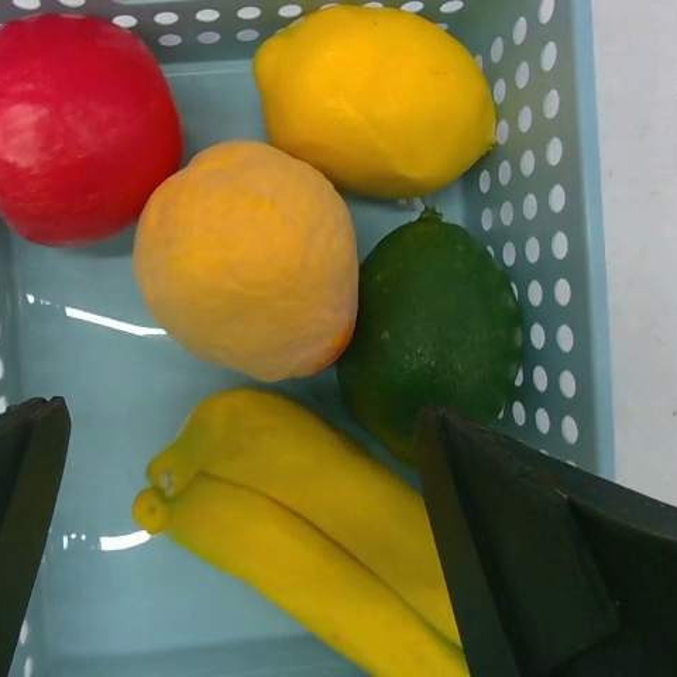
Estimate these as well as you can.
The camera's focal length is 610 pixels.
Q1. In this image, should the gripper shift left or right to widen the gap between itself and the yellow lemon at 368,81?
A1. Left

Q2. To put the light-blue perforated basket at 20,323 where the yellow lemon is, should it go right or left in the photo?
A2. Right

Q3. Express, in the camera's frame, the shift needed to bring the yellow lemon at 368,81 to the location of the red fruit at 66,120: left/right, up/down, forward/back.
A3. Left 9.3 cm, down 1.6 cm, back 1.1 cm

